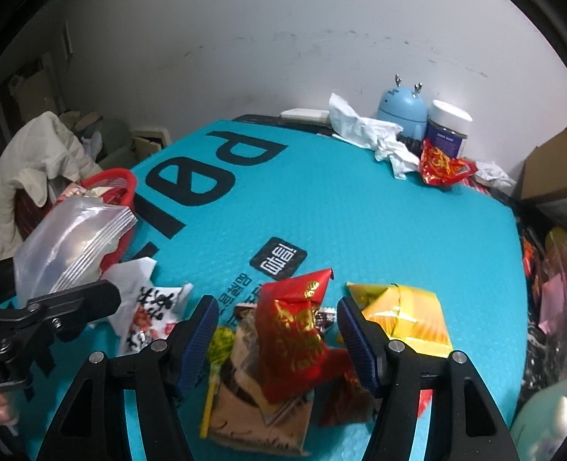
<question>Depth-wise, how much farther is the surface at (199, 148) than the surface at (387, 349) (centimeters)? Just the number.</question>
<answer>29.0</answer>
<question>Can you tell me which is farther away, the surface at (347, 392) or the surface at (449, 95)?</question>
<answer>surface at (449, 95)</answer>
<question>Give the depth of the surface at (231, 333) relative to the camera. [centimeters] Just the number.</question>
<answer>13.2</answer>
<question>Work out how far the surface at (261, 434) is from the camera's viewpoint. [centimeters] Just the number.</question>
<answer>8.7</answer>
<question>What's the depth of the surface at (383, 246) in this frame (centimeters)? Just the number.</question>
<answer>19.6</answer>
<question>Find the real distance, not the image one, between the surface at (383, 246) and the surface at (387, 349). [centimeters] Just the number.</question>
<answer>14.0</answer>
